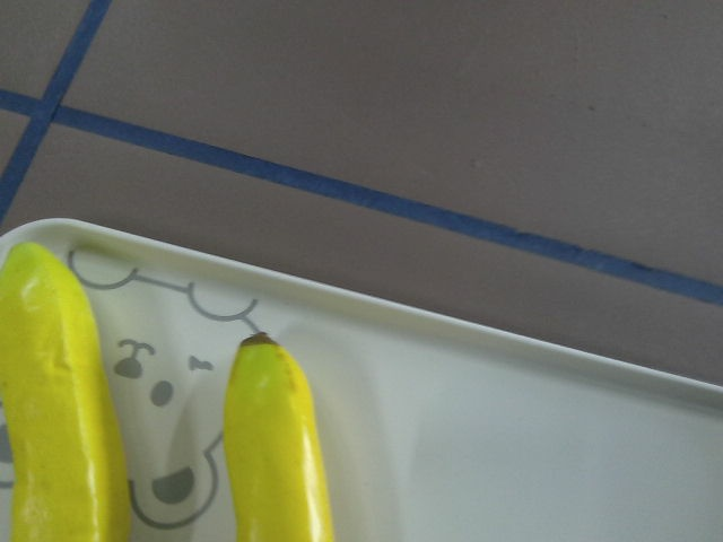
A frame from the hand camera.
What distance separates point (410,223) from the camera, in cm?
=> From the lens, point (410,223) is about 24.9 centimetres away.
What distance separates point (663,479) from the camera, in cm?
=> From the lens, point (663,479) is about 22.5 centimetres away.
What distance separates point (29,498) from the camera, in cm?
=> From the lens, point (29,498) is about 18.1 centimetres away.
What distance separates point (705,311) from the camera, in cm?
=> From the lens, point (705,311) is about 24.8 centimetres away.
What distance separates point (40,137) from the camera, in cm?
=> From the lens, point (40,137) is about 24.8 centimetres away.
